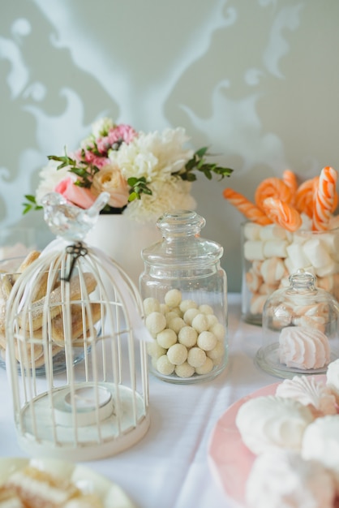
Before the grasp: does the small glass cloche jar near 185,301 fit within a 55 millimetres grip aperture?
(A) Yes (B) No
(B) No
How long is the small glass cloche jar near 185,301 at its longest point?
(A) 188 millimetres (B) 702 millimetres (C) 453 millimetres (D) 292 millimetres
(A) 188 millimetres
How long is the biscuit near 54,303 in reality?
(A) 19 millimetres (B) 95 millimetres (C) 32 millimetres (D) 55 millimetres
(B) 95 millimetres
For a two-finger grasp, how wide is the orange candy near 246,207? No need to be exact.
18 millimetres
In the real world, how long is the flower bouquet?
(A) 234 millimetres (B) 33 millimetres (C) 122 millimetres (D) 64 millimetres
(A) 234 millimetres
